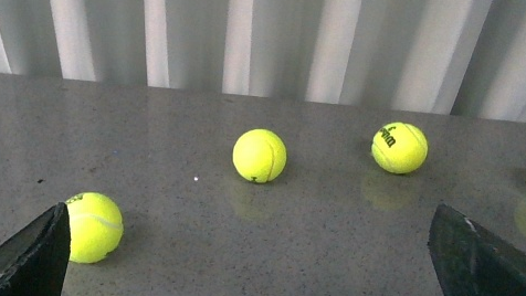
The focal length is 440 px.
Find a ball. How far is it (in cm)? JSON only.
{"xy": [259, 148], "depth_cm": 52.8}
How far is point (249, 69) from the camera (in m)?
0.731
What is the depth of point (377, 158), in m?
0.585
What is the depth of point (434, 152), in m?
0.647
